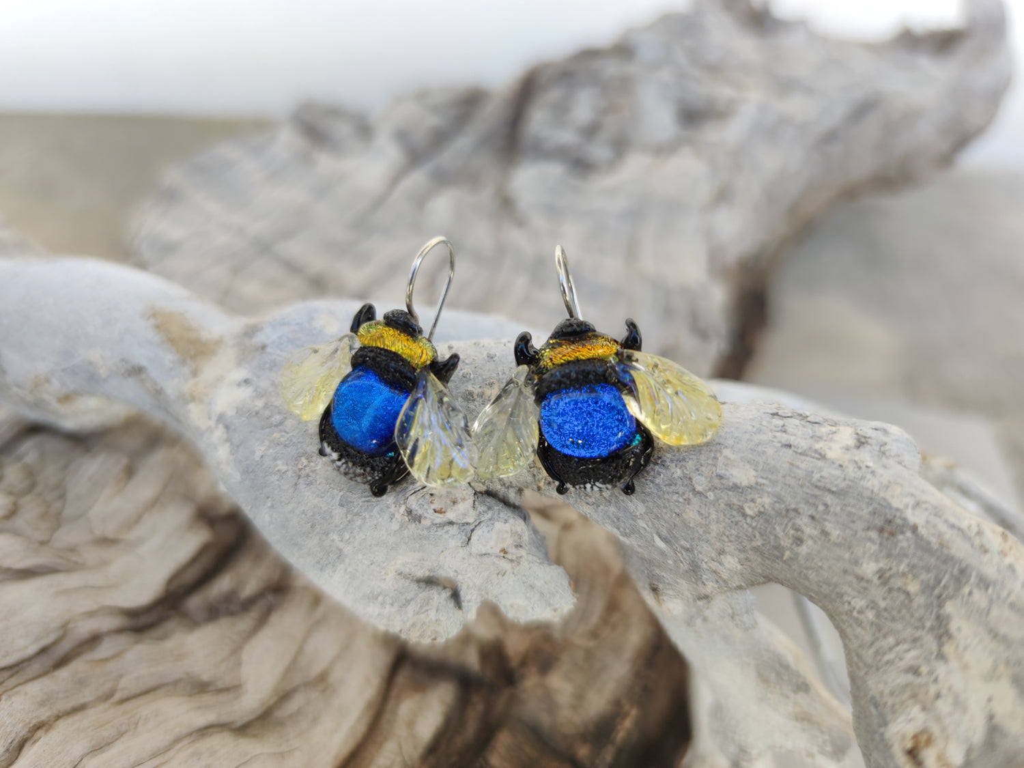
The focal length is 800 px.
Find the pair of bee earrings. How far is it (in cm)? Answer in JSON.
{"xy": [528, 416], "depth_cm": 8.3}
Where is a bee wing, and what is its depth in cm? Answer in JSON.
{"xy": [434, 434], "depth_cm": 8.3}
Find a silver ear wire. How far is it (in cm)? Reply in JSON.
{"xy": [413, 280], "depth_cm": 9.7}
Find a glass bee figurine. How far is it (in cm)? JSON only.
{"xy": [385, 397], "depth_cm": 8.4}
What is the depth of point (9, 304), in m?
0.111
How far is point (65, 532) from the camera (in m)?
0.112
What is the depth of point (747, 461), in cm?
8.3
